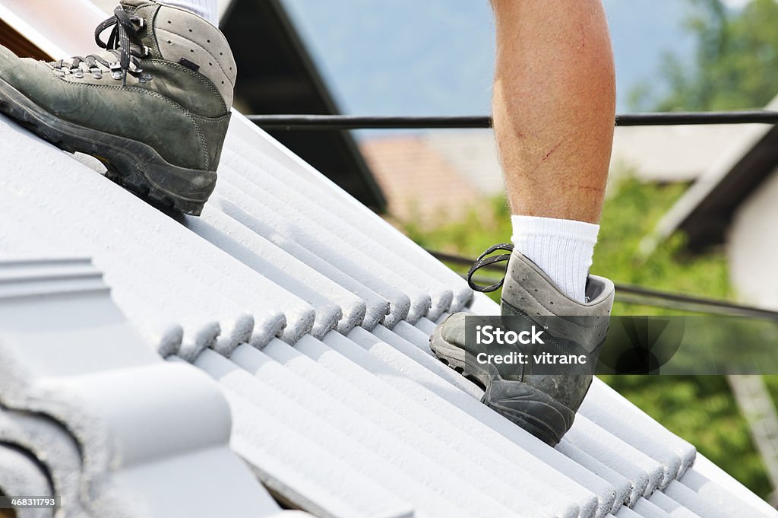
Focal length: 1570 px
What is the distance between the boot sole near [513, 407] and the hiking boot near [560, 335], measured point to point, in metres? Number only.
0.08
